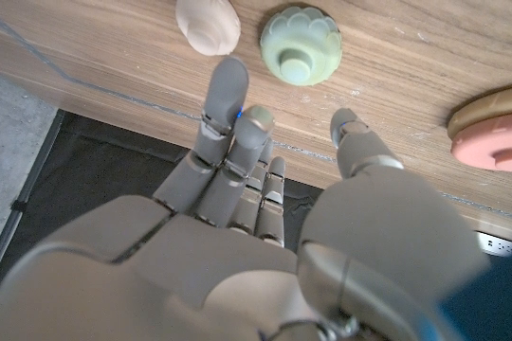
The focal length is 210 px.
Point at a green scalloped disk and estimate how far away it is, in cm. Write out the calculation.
Position in the image: (301, 44)
Opposite edges: (260, 45), (341, 45)
Span in the image = 341 - 260 = 81 px
Real span ≈ 6.0 cm
Distance from the camera = focal length * real span / span in the image = 210 * 6.0 / 81 = 15.6 cm
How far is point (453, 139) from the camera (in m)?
0.197
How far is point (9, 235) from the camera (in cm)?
55.9
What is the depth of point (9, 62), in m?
0.376
